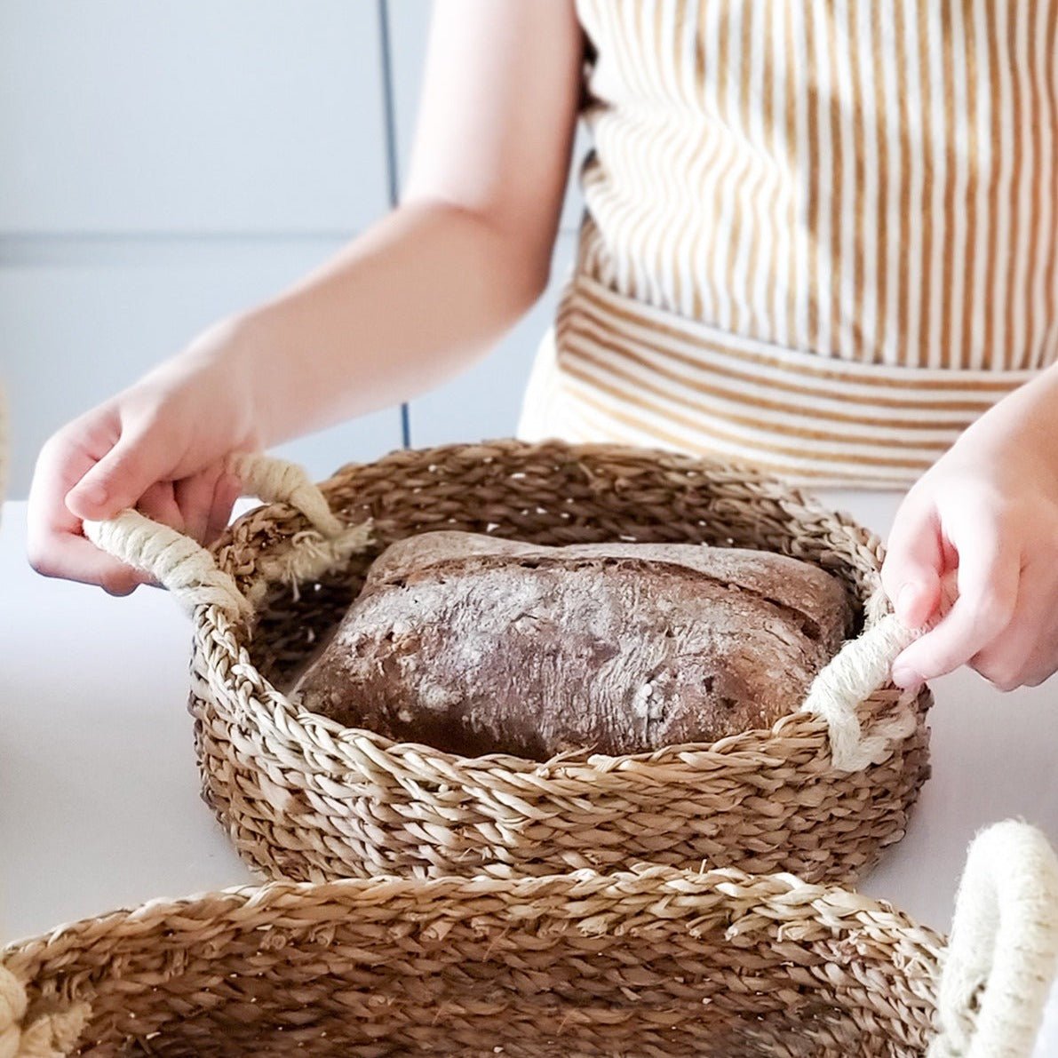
The loaf of bread at x=575, y=647 — depth? 0.829 meters
Tell which of the loaf of bread at x=575, y=647 and the woven bread basket at x=524, y=803 is physically bigger. the woven bread basket
What is the distance between the camera and the woven bread basket at x=524, y=803? 0.737 meters
